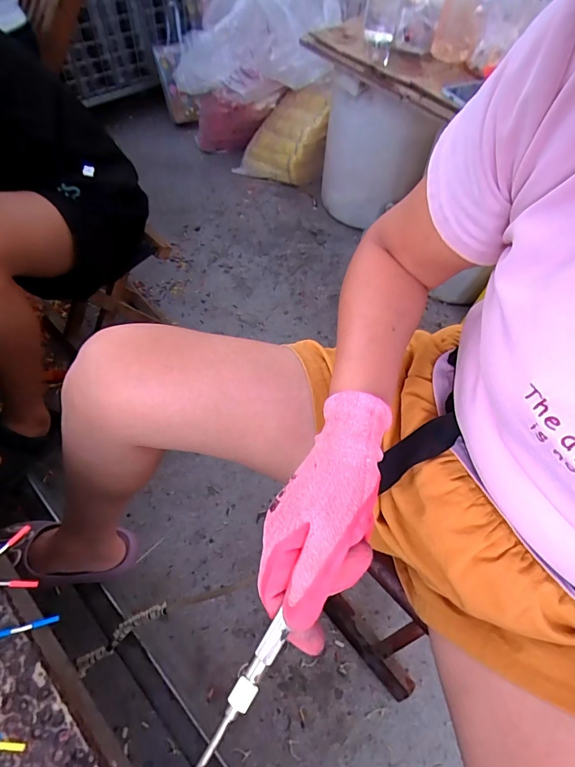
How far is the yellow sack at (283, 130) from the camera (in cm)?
136.6
